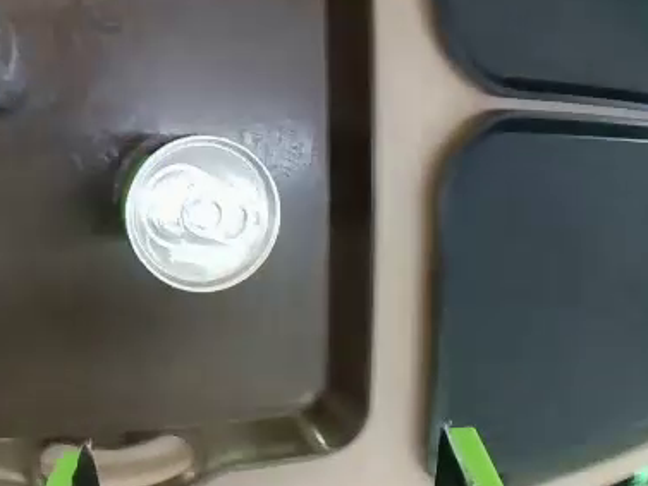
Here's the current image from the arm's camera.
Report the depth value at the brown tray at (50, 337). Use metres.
0.303 m
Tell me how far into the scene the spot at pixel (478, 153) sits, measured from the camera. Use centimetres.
37.4 cm
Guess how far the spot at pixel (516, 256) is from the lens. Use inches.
15.6 in
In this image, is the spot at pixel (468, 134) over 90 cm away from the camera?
no
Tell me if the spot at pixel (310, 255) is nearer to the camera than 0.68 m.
yes
